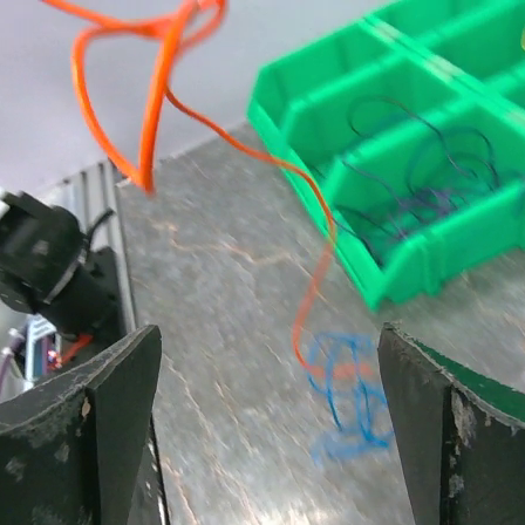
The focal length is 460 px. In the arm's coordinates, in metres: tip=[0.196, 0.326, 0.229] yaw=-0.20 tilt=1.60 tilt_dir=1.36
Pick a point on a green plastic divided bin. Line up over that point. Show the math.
Green plastic divided bin: pixel (298, 111)
Going straight down, the gripper lands at: (361, 512)
Offset right in the picture ≈ -0.003 m
Offset up in the picture ≈ 0.370 m
Picture right, in the arm's axes = (cos(yaw), sin(yaw)) = (cos(-0.20), sin(-0.20)) = (0.980, -0.199)
Picture up, in the arm's axes = (-sin(yaw), cos(yaw)) = (0.199, 0.980)
Move = offset right × picture right + offset up × picture up = -0.003 × (0.980, -0.199) + 0.370 × (0.199, 0.980) = (0.071, 0.363) m
Target = tip + move = (0.196, 0.326) + (0.071, 0.363) = (0.267, 0.689) m
Length of the move = √(0.071² + 0.363²) = 0.370 m
Lined up already (within 0.02 m)? 0.370 ≥ 0.02, so no
